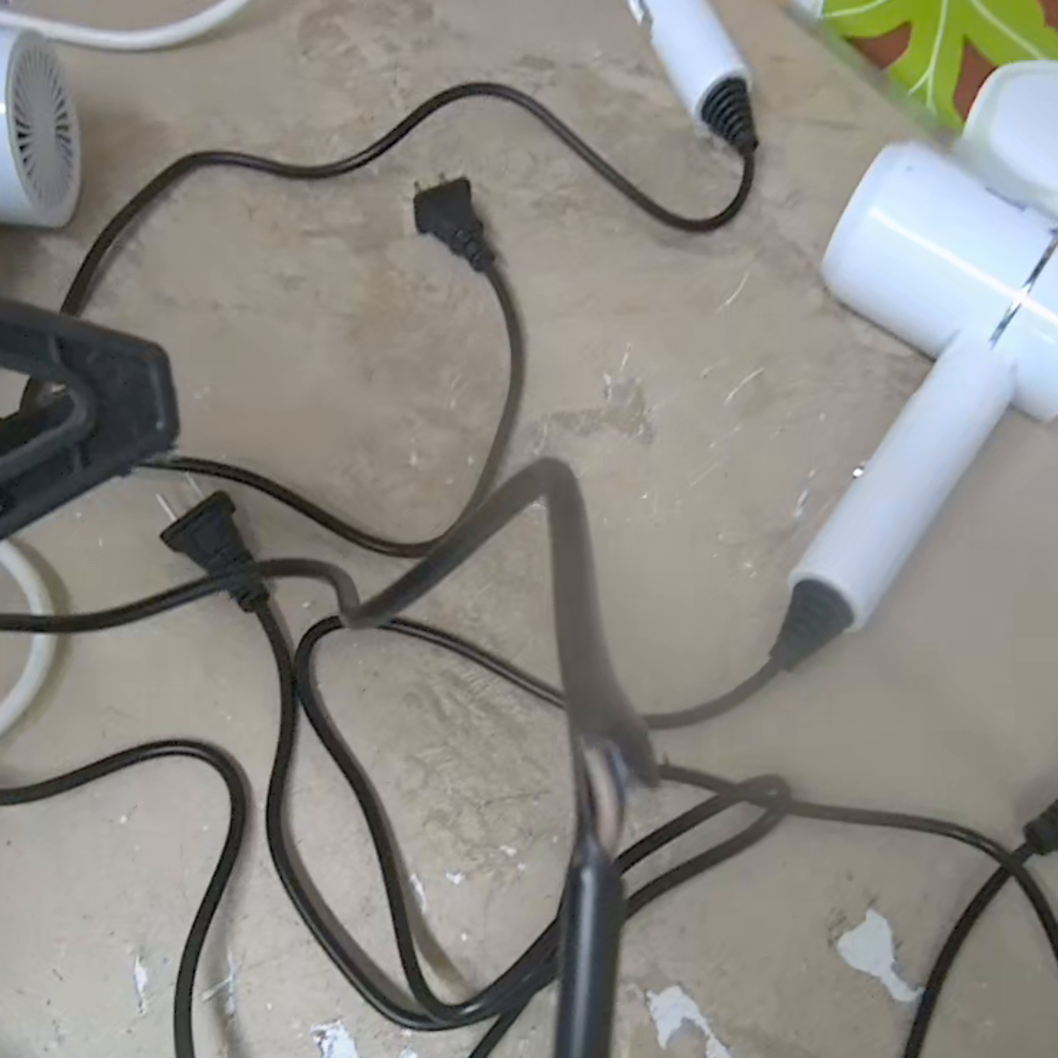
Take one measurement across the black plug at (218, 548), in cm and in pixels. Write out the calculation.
True span ~ 4.1 cm
Edges: (189, 509), (260, 606)
Apparent span = sqrt((260 - 189)**2 + (606 - 509)**2) = 120 px
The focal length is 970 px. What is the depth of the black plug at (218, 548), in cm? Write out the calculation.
Depth = focal length * true span / apparent span = 970 * 4.1 / 120 = 33.1 cm
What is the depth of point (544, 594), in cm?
37.0
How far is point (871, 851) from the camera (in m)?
0.343
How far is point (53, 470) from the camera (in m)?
0.153
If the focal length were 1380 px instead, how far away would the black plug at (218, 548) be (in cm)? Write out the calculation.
Depth = focal length * true span / apparent span = 1380 * 4.1 / 120 = 47.1 cm
